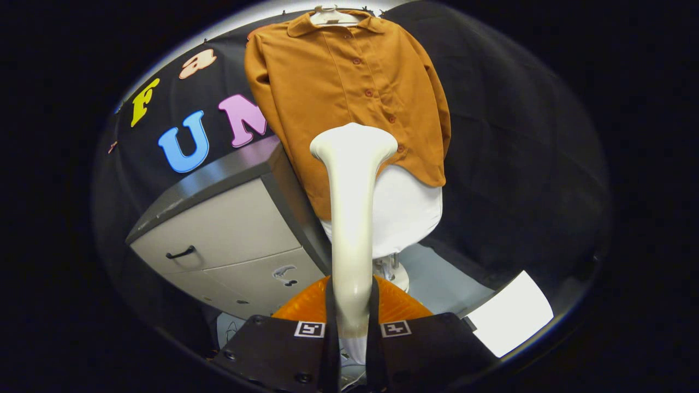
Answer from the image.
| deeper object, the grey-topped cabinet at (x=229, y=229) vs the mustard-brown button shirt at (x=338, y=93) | The mustard-brown button shirt. |
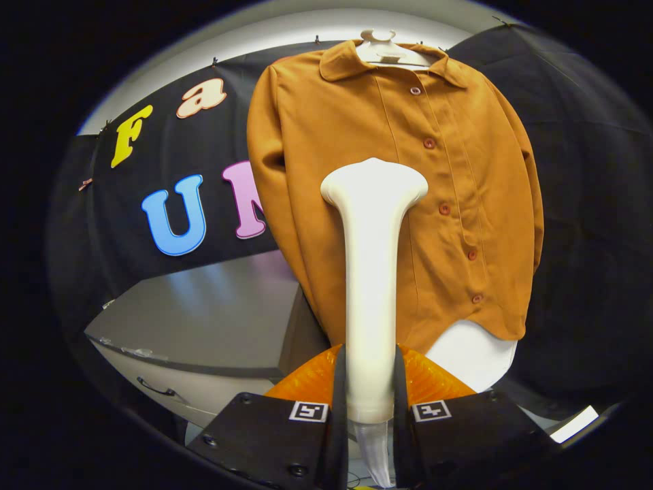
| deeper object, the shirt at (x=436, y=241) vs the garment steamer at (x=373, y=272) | The shirt. |
